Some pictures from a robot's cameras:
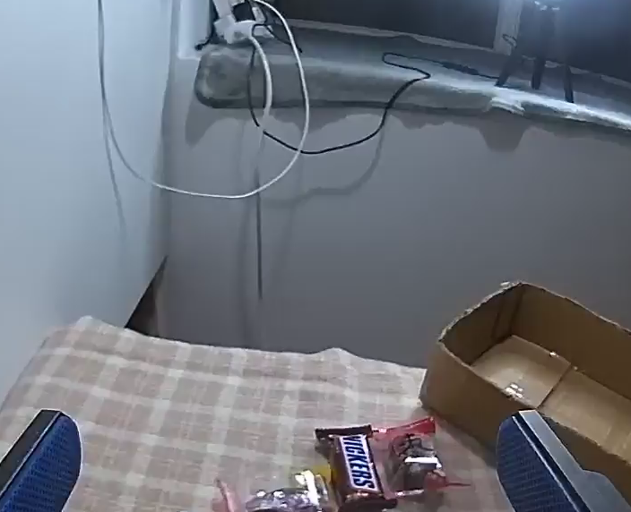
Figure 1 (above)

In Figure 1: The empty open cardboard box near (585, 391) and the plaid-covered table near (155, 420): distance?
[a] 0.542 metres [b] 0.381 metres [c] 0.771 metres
[b] 0.381 metres
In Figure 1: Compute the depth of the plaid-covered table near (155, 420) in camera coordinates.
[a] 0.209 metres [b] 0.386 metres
[b] 0.386 metres
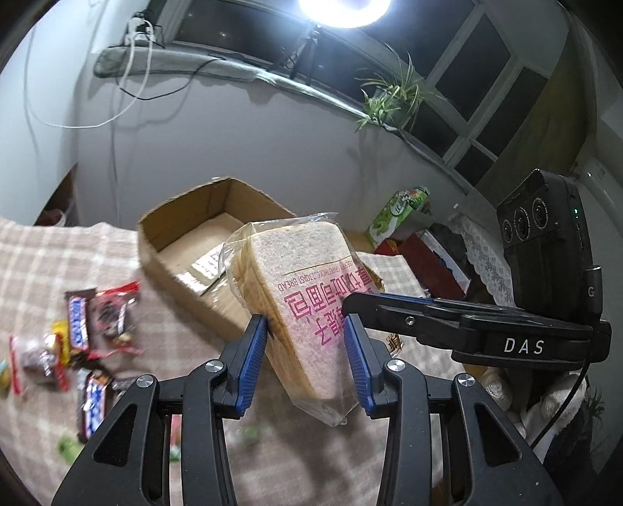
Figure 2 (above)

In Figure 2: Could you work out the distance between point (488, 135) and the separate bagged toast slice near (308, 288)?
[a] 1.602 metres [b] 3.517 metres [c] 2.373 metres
[c] 2.373 metres
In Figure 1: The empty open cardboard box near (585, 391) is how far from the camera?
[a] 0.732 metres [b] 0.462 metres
[b] 0.462 metres
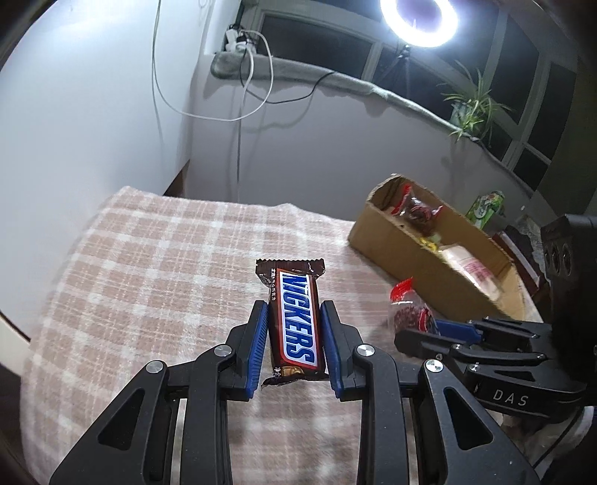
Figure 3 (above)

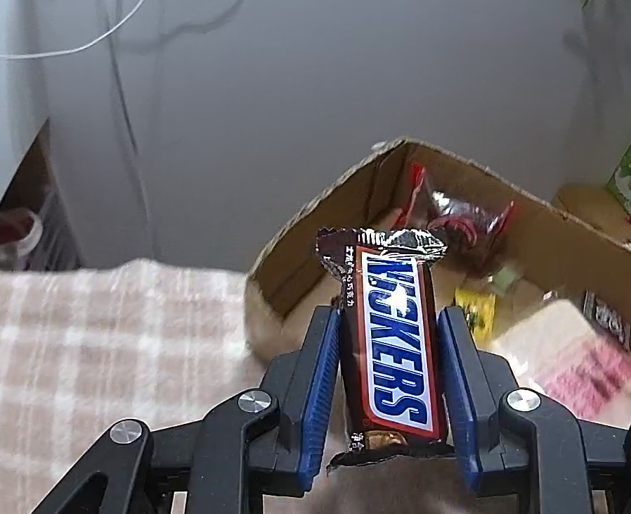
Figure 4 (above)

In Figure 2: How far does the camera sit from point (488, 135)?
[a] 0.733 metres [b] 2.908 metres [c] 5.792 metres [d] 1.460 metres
[d] 1.460 metres
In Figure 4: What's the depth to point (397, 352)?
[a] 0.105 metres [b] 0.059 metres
[a] 0.105 metres
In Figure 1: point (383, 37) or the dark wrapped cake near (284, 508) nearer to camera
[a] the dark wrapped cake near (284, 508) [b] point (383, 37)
[a] the dark wrapped cake near (284, 508)
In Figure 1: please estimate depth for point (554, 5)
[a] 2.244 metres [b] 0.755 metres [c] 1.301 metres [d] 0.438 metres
[b] 0.755 metres
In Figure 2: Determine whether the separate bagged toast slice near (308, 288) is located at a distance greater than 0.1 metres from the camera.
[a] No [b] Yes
[b] Yes
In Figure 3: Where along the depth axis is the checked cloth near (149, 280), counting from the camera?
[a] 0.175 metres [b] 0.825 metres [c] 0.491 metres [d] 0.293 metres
[a] 0.175 metres
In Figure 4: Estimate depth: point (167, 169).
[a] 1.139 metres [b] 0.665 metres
[b] 0.665 metres
